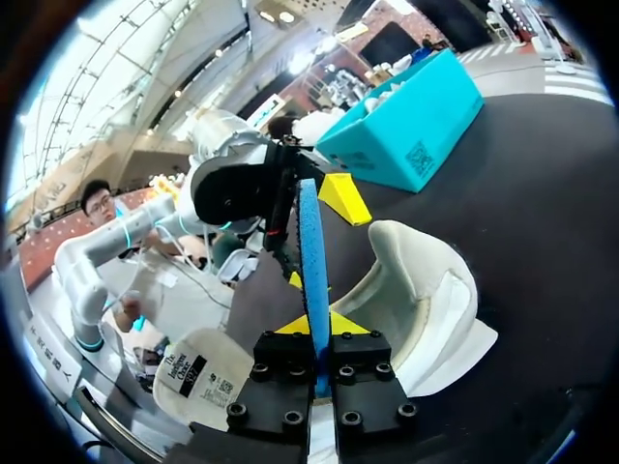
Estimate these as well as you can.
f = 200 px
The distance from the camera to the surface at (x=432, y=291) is 8.4 cm.
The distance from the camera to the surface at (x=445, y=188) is 24.7 cm.
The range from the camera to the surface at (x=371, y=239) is 11.2 cm.
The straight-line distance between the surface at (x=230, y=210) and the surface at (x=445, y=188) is 27.6 cm.
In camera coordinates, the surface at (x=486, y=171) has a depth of 19.6 cm.
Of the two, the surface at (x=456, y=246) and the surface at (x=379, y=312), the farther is the surface at (x=456, y=246).
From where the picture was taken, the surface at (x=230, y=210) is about 18.9 cm away.
